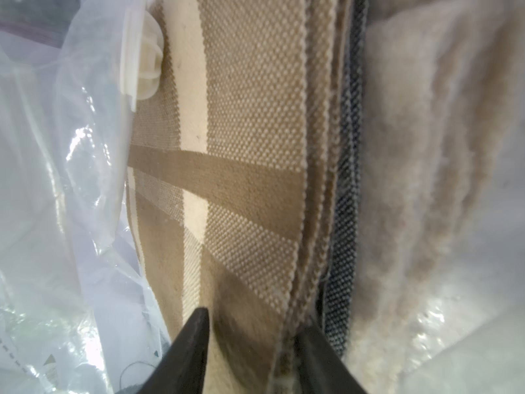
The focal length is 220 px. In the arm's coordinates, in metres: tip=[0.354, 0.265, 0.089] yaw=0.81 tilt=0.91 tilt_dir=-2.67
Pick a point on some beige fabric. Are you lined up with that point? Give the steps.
Beige fabric: pixel (445, 56)
Where the gripper would land if lowered straight down: (249, 319)
Gap right in the picture: about 0.047 m
Gap up in the picture: about 0.092 m
Picture right, in the arm's axes = (cos(yaw), sin(yaw)) = (cos(0.81), sin(0.81)) = (0.689, 0.724)
Picture up, in the arm's axes = (-sin(yaw), cos(yaw)) = (-0.724, 0.689)
Move = gap right * picture right + gap up * picture up = 0.047 * (0.689, 0.724) + 0.092 * (-0.724, 0.689) = (-0.034, 0.097) m
New position = tip + move = (0.354, 0.265) + (-0.034, 0.097) = (0.320, 0.362) m
Length of the move = sqrt((-0.034)^2 + 0.097^2) = 0.103 m
Lined up (within 0.02 m)? 0.103 >= 0.02, so no
